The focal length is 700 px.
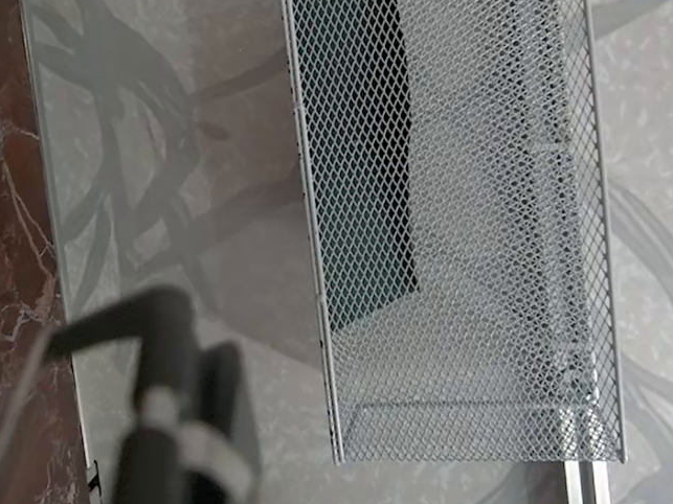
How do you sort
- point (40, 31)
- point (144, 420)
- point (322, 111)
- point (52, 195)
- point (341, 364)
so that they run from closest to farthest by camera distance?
point (144, 420)
point (322, 111)
point (341, 364)
point (52, 195)
point (40, 31)

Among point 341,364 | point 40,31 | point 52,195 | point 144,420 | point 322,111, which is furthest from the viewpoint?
point 40,31

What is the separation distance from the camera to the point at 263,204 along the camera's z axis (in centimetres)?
58.0

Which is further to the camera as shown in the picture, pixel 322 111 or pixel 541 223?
pixel 541 223

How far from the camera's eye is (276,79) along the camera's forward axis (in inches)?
22.03

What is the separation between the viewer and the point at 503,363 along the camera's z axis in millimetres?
534

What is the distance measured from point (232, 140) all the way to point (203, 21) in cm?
9.5

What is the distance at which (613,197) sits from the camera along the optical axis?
0.549 metres

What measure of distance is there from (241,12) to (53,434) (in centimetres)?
33.3

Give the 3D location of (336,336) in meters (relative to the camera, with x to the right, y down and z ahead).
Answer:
(-0.003, 0.050, 0.473)

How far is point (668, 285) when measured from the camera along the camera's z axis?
1.824 feet

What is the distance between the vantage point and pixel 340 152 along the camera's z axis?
0.455 metres

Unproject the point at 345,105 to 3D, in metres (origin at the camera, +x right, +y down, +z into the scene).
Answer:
(0.004, -0.090, 0.451)

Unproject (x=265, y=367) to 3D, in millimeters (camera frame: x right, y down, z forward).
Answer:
(-64, 89, 605)

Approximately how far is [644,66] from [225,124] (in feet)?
1.044

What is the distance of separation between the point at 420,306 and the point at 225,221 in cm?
17.3

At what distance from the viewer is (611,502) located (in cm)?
59.0

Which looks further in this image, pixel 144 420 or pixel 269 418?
pixel 269 418

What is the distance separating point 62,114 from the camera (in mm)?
584

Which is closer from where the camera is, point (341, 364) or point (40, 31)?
point (341, 364)

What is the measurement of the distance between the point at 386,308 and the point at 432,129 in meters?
0.128

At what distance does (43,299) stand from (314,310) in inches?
8.47

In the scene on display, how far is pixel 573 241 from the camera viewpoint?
51.8cm
